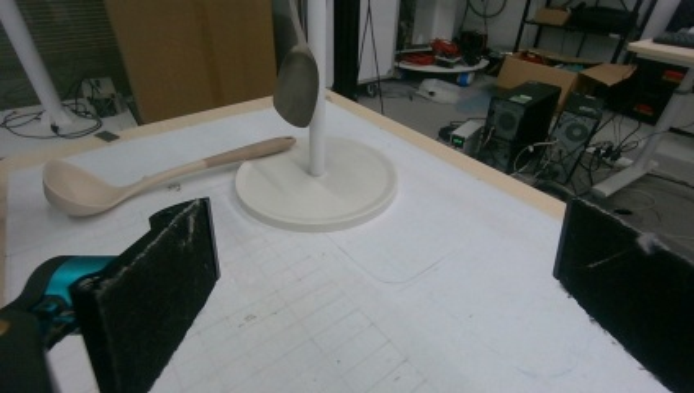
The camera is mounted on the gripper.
What's the depth to the spot at pixel <144, 148>? Tell me briefly.
54.0 cm, roughly.
Which object, the spot at pixel <609, 239> or the spot at pixel <645, 100>, has more distance to the camera? Tell me briefly.
Farther: the spot at pixel <645, 100>
Give me the depth of the spot at pixel <257, 231>. Answer in a sentence.
It's about 38.6 cm away.
